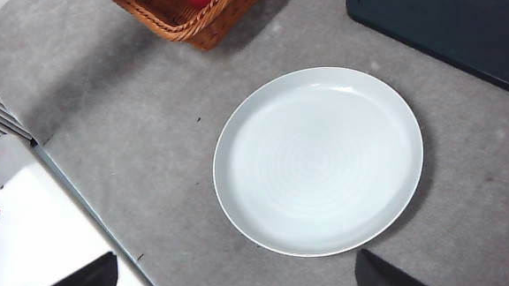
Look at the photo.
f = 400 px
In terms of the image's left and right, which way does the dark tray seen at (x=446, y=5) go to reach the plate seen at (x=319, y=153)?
left

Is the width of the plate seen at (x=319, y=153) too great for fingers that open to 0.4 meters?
no

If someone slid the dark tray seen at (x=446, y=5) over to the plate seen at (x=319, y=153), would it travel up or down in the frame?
down

